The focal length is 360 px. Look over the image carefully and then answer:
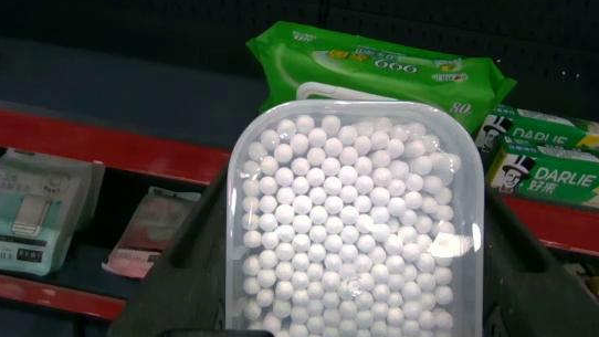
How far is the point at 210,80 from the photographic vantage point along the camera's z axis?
45.8cm

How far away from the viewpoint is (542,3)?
500 mm

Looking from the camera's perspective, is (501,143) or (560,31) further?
(560,31)

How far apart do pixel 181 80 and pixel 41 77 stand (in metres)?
0.15

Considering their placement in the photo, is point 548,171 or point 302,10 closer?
point 548,171

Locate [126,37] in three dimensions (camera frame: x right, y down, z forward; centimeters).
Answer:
(-29.2, -22.2, 63.4)

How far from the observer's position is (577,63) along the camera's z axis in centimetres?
53.3

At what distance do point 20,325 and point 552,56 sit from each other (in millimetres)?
1047

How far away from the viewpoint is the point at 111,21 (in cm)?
63.0

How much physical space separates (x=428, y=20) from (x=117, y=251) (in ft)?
2.24

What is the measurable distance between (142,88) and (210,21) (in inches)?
9.19

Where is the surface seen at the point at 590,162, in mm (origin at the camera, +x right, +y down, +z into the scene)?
(264, -5, 321)

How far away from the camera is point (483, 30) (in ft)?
1.75

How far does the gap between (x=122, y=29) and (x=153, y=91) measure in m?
0.28

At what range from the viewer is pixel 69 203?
71.1 centimetres

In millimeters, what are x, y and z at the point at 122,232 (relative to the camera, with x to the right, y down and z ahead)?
(-360, 132, 757)

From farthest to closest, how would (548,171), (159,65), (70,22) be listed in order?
1. (70,22)
2. (159,65)
3. (548,171)

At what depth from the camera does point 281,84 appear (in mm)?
301

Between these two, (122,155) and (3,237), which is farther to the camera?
(3,237)

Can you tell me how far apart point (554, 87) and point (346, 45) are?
43.2 cm

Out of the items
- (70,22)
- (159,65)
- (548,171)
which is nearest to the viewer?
(548,171)

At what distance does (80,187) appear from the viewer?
2.382 feet

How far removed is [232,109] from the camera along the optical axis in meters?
0.41
